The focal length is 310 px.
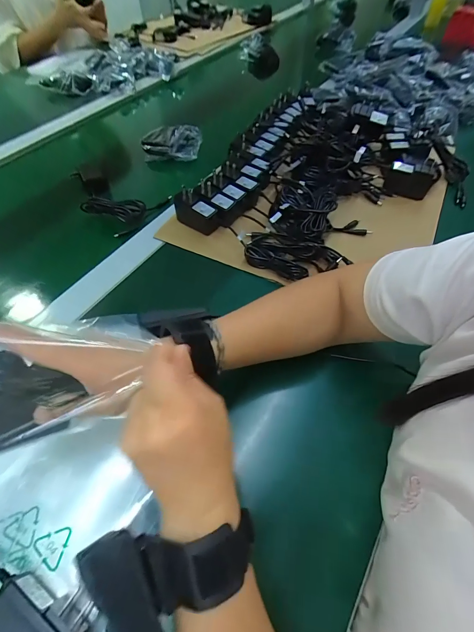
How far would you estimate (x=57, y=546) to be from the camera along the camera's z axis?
263mm

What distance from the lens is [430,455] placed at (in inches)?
8.32

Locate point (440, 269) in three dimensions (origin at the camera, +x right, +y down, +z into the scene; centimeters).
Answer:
(15.2, -3.5, 23.3)

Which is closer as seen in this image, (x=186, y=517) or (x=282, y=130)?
(x=186, y=517)

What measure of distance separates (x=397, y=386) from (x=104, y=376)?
1.011ft

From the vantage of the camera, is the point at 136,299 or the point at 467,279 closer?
the point at 467,279

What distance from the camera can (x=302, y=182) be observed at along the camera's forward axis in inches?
19.37

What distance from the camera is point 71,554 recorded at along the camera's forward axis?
261 millimetres

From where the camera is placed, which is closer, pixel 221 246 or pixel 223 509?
pixel 223 509

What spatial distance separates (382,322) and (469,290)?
0.076m

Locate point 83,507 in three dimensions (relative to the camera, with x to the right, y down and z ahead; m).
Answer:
(-0.137, 0.171, 0.277)

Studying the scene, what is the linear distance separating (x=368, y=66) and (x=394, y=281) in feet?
2.452

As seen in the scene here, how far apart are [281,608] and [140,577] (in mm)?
139

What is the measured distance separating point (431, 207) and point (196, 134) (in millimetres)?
460

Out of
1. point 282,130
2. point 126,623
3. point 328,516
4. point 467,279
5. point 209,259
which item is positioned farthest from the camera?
point 282,130

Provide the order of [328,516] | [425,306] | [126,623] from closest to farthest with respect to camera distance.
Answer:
[126,623]
[425,306]
[328,516]

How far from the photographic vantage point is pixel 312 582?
25.7 centimetres

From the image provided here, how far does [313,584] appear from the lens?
0.256 m

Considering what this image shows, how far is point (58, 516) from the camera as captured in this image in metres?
0.274

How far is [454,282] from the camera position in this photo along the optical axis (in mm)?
220

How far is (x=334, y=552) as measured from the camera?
0.270 metres

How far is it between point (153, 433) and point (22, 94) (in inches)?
56.16

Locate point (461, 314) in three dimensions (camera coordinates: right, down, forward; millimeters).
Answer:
(155, -1, 213)
